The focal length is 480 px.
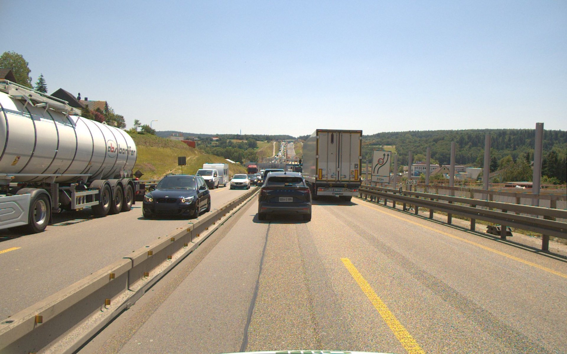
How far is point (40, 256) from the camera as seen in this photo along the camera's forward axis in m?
8.63

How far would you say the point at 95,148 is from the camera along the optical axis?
51.7 feet

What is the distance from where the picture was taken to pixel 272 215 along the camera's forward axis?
51.1ft

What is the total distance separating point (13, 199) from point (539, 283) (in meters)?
10.5

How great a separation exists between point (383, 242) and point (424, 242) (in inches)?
37.2

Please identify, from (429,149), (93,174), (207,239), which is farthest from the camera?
(429,149)

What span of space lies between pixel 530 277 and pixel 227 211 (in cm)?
1121

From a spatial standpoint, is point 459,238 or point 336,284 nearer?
point 336,284

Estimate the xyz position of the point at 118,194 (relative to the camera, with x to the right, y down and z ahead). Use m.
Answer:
(-6.27, 0.73, 17.68)

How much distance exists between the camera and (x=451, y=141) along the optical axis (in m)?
29.9

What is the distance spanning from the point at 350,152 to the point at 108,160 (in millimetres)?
13683

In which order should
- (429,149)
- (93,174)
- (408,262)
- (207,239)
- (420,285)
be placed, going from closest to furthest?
(420,285), (408,262), (207,239), (93,174), (429,149)

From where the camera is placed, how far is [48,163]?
42.2 ft

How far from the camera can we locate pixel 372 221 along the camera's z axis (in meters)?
16.3

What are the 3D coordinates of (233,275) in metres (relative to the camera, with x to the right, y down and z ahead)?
(-0.82, 1.46, 7.16)

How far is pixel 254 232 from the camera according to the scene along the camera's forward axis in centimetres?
1249

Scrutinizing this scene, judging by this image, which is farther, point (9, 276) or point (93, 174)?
point (93, 174)

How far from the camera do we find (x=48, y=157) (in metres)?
12.7

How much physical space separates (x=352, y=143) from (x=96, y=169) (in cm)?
1441

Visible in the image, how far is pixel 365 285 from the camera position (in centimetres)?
667

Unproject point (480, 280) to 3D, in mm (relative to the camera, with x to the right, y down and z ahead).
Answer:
(2903, 1525, 7201)

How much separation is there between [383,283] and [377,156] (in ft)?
80.1

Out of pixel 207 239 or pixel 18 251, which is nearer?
pixel 18 251
